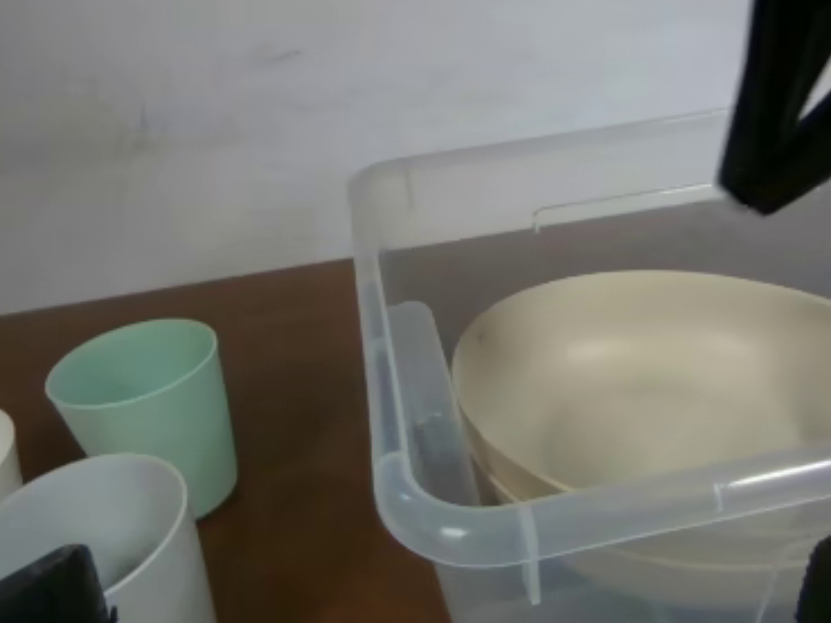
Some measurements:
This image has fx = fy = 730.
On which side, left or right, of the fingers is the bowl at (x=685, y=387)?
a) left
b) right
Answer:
b
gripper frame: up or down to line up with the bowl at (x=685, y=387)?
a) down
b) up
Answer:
a
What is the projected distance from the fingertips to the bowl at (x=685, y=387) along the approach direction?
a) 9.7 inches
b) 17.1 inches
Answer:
a
